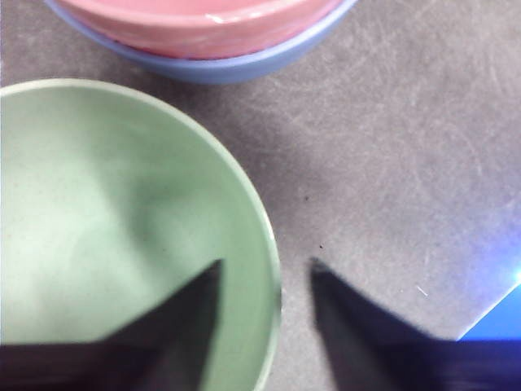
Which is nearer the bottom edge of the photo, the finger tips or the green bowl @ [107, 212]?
the finger tips

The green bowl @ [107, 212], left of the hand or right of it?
left

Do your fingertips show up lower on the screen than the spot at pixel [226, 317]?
no

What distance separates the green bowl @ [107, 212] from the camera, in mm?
~199 millimeters

